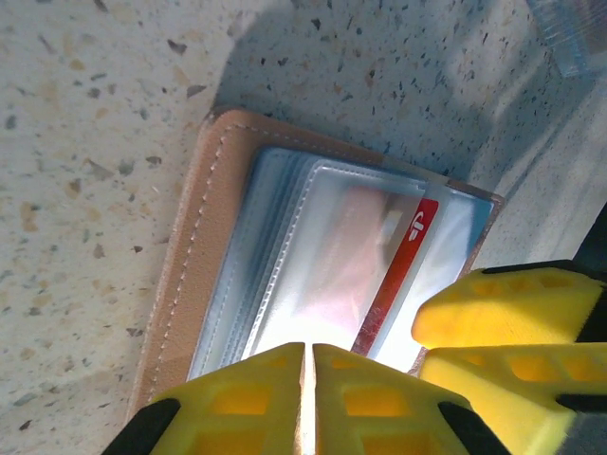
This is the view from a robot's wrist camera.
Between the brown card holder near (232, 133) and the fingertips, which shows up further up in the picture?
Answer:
The brown card holder near (232, 133).
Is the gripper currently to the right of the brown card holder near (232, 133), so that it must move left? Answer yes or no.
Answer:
Yes.
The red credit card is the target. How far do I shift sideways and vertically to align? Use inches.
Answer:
1.6 inches to the right; 0.8 inches up.
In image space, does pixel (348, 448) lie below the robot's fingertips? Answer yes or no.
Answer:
Yes.
